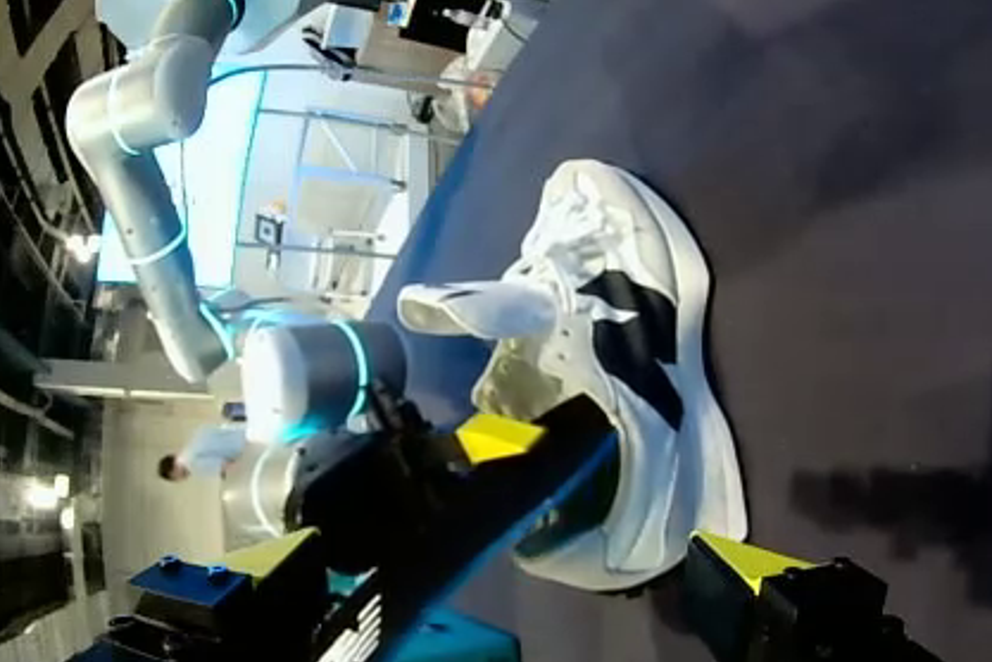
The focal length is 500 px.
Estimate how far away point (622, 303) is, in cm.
27.7
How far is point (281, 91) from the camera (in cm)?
303.6
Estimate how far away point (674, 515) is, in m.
0.23
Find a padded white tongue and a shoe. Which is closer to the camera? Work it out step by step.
Padded white tongue: pixel (493, 313), depth ≈ 24.3 cm
Shoe: pixel (598, 313), depth ≈ 27.1 cm
Compare the depths: 24.3 < 27.1
Closer to the camera: padded white tongue
